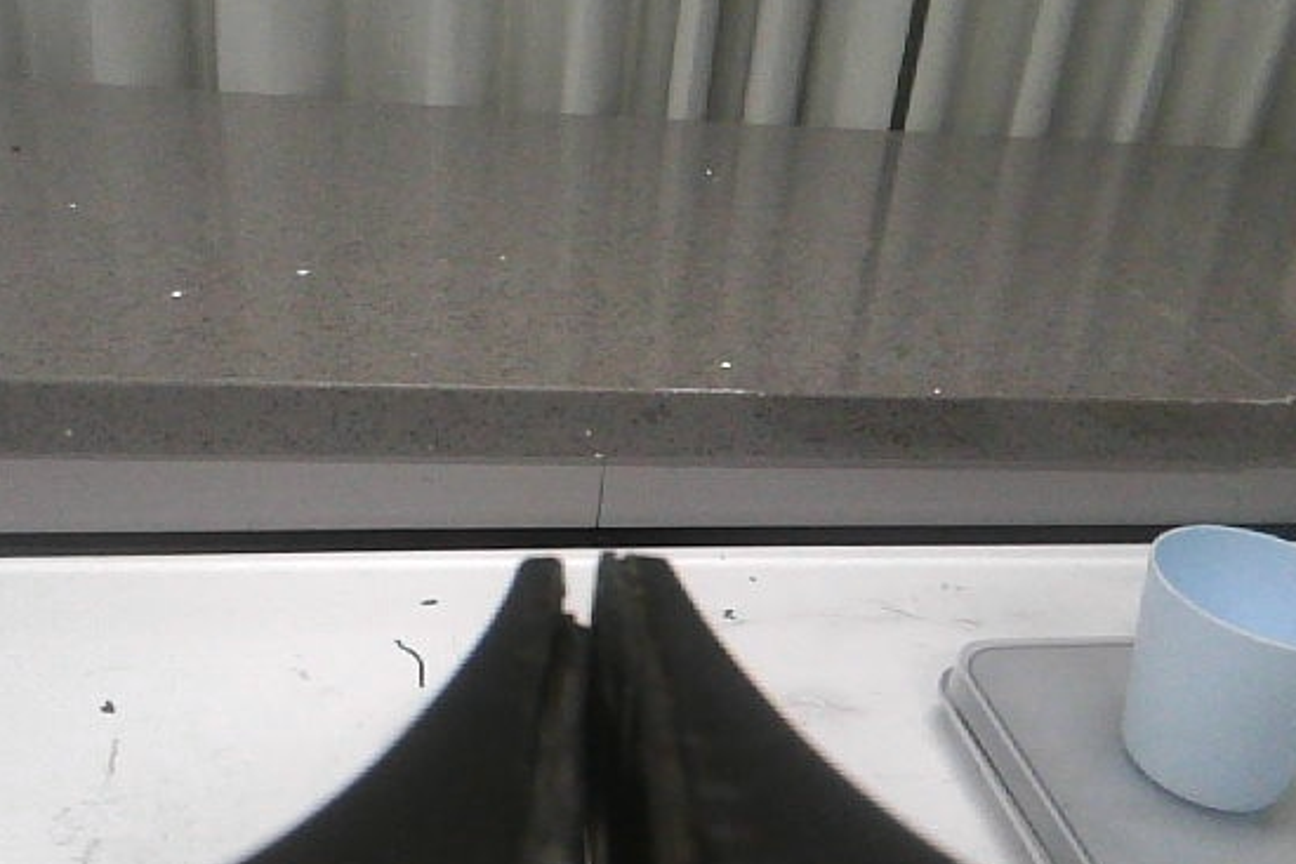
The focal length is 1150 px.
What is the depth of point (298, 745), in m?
0.470
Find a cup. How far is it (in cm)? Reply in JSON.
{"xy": [1240, 676], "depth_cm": 39.0}
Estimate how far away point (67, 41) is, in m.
1.122
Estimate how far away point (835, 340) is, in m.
0.661
